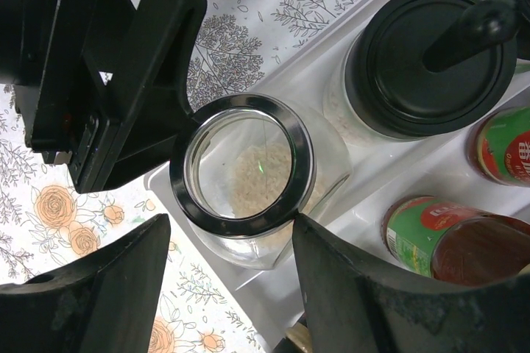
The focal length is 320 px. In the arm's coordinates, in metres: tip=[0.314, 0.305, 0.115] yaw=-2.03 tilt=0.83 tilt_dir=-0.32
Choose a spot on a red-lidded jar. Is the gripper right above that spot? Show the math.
Red-lidded jar: at (467, 246)
Going straight down, the gripper lands at: (229, 219)
Error right in the picture: about 0.106 m
Error up in the picture: about -0.011 m
Picture right, in the arm's axes = (cos(yaw), sin(yaw)) = (cos(-2.03), sin(-2.03)) = (-0.443, -0.896)
Picture up, in the arm's axes = (-sin(yaw), cos(yaw)) = (0.896, -0.443)
Move = error right * picture right + error up * picture up = 0.106 * (-0.443, -0.896) + (-0.011) * (0.896, -0.443) = (-0.057, -0.090) m
New position = tip + move = (0.314, 0.305) + (-0.057, -0.090) = (0.257, 0.215) m
Distance to move = sqrt((-0.057)^2 + (-0.090)^2) = 0.107 m
Lined up (within 0.02 m)? 0.107 >= 0.02, so no
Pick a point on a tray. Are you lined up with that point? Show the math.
Tray: at (419, 167)
Going straight down, the gripper lands at: (229, 219)
Error right in the picture: about 0.127 m
Error up in the picture: about 0.023 m
Picture right, in the arm's axes = (cos(yaw), sin(yaw)) = (cos(-2.03), sin(-2.03)) = (-0.443, -0.896)
Picture up, in the arm's axes = (-sin(yaw), cos(yaw)) = (0.896, -0.443)
Move = error right * picture right + error up * picture up = 0.127 * (-0.443, -0.896) + 0.023 * (0.896, -0.443) = (-0.036, -0.124) m
New position = tip + move = (0.314, 0.305) + (-0.036, -0.124) = (0.278, 0.181) m
Distance to move = sqrt((-0.036)^2 + (-0.124)^2) = 0.129 m
Lined up (within 0.02 m)? 0.129 >= 0.02, so no
